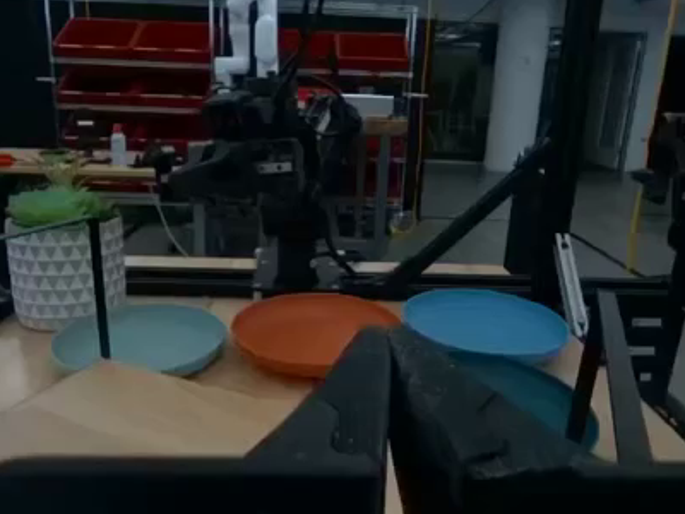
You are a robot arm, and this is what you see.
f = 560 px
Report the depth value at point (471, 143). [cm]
496.4 centimeters
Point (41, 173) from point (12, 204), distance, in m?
2.573 meters
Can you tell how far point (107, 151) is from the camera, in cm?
325.8 centimeters
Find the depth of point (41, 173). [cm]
288.7 centimeters
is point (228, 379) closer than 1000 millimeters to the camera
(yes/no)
Yes
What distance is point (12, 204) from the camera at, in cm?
63.7 centimeters
